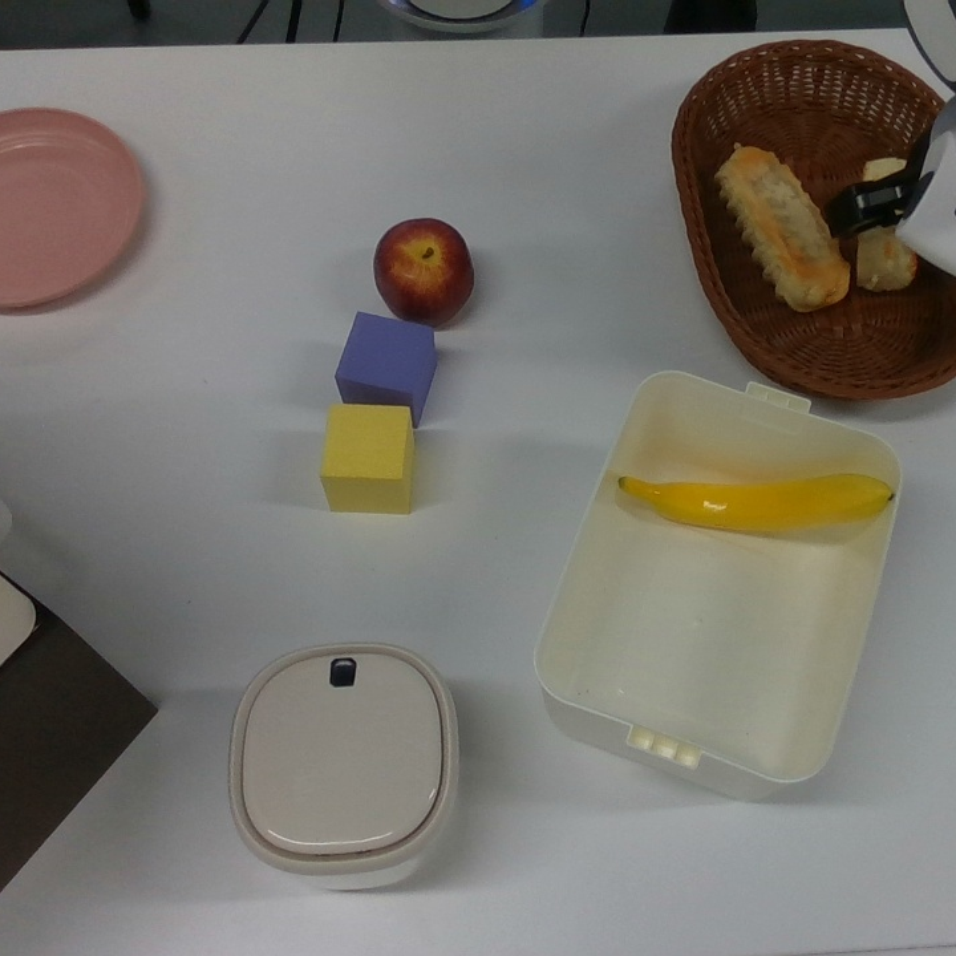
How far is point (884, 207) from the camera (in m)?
0.877
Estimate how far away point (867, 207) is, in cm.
83.6
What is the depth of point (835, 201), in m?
0.869
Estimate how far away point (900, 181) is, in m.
0.828
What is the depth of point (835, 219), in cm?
88.5
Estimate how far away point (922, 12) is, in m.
0.669
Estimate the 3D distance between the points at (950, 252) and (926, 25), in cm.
14.0
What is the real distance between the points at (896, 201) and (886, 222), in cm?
3.5
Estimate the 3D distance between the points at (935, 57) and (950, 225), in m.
0.107
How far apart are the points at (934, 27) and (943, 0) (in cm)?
2.1
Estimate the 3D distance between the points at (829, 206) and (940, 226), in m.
0.154
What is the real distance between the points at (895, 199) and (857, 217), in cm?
3.0
